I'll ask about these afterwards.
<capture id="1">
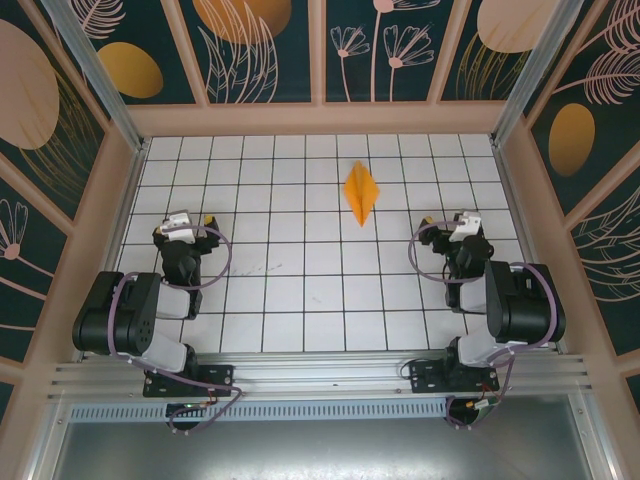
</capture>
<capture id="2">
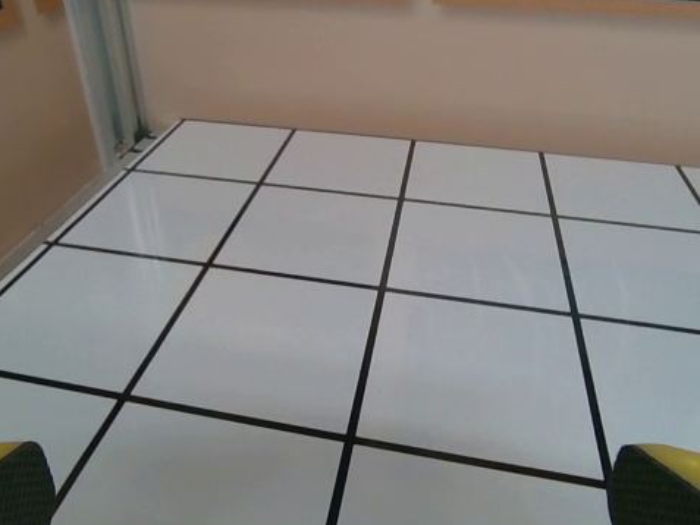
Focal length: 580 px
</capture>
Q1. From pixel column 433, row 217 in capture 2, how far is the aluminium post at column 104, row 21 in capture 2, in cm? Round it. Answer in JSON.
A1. {"estimate_cm": 31}

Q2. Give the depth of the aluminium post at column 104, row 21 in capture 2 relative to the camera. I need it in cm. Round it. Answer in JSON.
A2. {"estimate_cm": 46}

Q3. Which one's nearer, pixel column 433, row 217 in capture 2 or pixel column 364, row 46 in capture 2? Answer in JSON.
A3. {"estimate": "pixel column 433, row 217 in capture 2"}

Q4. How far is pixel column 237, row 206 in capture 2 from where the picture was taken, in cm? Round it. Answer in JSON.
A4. {"estimate_cm": 38}

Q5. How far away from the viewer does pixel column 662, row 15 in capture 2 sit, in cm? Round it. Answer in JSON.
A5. {"estimate_cm": 41}

